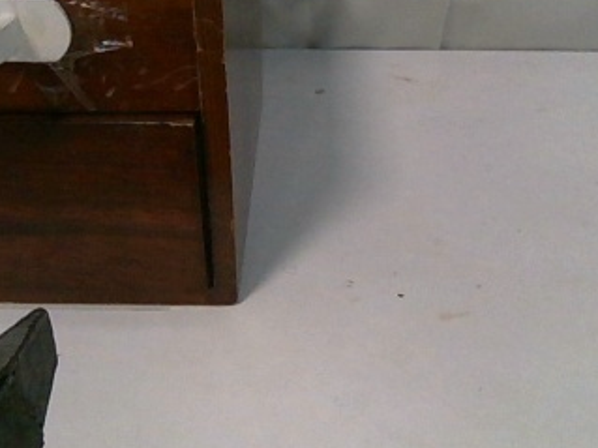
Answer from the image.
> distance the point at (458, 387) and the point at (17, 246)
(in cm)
23 centimeters
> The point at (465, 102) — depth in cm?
60 centimeters
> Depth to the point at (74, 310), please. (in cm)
40 centimeters
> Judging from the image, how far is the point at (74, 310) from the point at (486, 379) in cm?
21 centimeters
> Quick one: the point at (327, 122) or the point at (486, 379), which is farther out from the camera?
the point at (327, 122)
